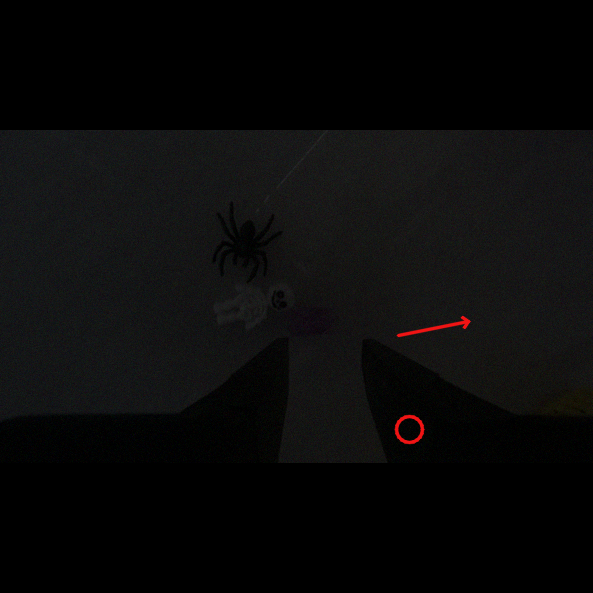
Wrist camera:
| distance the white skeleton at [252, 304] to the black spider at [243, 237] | 2.9 cm |
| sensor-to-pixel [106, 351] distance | 12.9 cm |
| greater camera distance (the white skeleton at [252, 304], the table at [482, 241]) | The table |
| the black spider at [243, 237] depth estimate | 12.9 cm |
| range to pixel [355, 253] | 14.3 cm |
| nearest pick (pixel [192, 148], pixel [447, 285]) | Pixel [192, 148] |
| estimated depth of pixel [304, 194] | 13.5 cm |
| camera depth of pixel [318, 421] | 15.2 cm |
